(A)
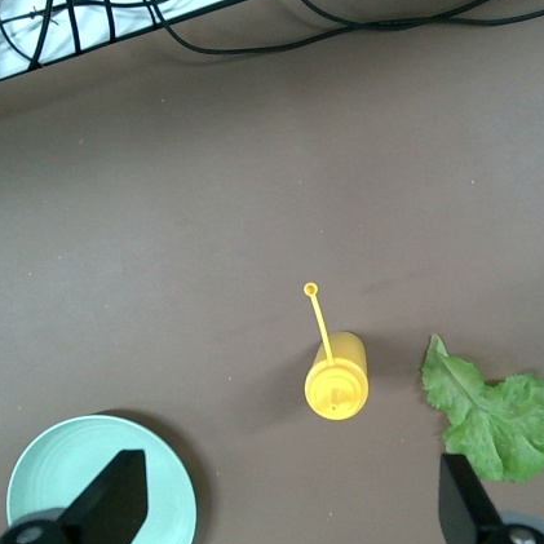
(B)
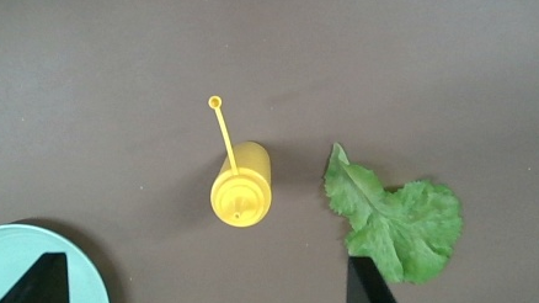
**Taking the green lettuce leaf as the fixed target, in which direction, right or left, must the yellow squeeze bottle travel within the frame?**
right

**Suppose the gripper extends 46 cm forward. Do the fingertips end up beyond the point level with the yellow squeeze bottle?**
Yep.

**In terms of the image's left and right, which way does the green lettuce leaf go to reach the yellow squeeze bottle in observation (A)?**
left

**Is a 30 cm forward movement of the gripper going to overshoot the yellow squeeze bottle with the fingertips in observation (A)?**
Yep.

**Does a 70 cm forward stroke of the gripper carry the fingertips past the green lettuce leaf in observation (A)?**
Yep.

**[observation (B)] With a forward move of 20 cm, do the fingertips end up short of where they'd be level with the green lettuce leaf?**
Yep.

